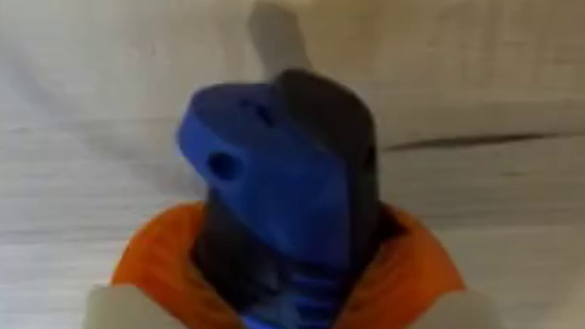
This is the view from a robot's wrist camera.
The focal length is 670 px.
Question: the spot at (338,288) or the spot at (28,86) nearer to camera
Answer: spot at (338,288)

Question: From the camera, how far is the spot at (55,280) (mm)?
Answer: 236

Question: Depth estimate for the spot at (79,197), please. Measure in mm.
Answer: 219

